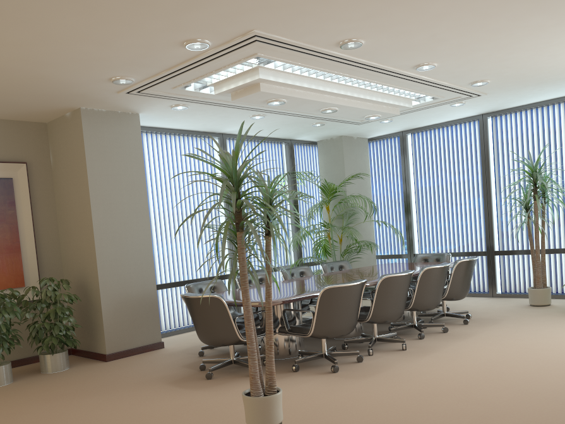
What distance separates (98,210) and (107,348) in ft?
5.49

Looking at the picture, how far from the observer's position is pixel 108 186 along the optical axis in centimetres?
686

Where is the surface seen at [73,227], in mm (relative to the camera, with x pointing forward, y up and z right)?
(7001, -194, -2625)

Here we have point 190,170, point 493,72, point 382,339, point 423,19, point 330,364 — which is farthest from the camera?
point 190,170

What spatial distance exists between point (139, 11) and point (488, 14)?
2.83 meters

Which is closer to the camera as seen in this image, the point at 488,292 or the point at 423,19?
the point at 423,19

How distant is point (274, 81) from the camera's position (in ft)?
19.4

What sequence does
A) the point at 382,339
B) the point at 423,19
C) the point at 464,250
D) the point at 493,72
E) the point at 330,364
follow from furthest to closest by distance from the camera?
the point at 464,250, the point at 493,72, the point at 382,339, the point at 330,364, the point at 423,19

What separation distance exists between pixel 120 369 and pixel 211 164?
3.78 metres

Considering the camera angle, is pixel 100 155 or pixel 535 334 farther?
pixel 100 155

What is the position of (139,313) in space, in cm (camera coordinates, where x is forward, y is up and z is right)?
(698, -128, -182)

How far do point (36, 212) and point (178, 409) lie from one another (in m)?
3.86

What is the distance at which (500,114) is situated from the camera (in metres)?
9.17

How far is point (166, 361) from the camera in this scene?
6.36 metres

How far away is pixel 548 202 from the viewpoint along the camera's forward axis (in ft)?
27.0

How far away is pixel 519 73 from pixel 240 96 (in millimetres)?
3410

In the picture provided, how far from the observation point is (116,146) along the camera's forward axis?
22.9 ft

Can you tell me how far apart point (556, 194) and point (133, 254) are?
5839 millimetres

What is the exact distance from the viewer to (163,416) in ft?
14.2

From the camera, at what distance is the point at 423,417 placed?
150 inches

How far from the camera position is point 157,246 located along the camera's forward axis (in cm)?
821

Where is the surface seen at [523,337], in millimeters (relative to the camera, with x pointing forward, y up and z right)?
(6114, -1393, 2692)
